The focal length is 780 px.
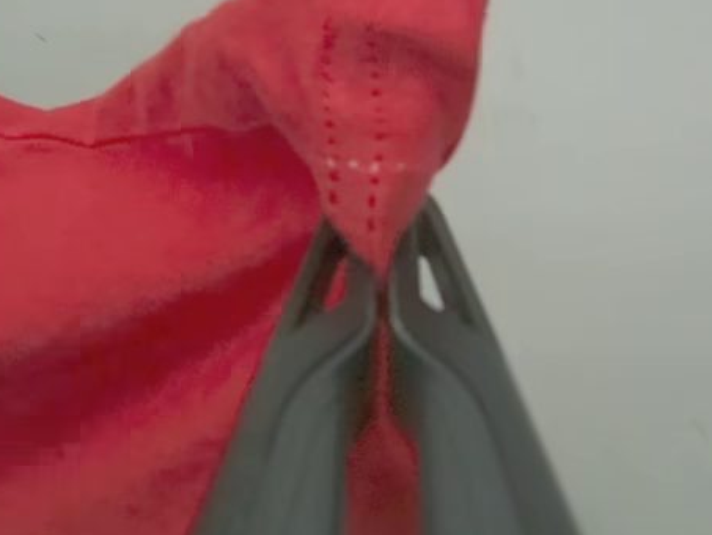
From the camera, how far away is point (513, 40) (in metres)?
0.47

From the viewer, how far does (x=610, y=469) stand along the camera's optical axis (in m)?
0.57

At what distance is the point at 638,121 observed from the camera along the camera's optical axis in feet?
1.50

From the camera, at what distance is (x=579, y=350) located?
54.0 centimetres

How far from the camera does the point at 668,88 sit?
44.2 centimetres

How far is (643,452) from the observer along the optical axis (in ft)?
1.80

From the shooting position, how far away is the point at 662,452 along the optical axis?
544mm

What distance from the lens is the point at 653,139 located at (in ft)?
1.50

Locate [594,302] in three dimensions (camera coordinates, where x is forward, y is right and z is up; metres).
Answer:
(0.521, 0.160, -0.023)

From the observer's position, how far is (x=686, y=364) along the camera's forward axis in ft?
1.67
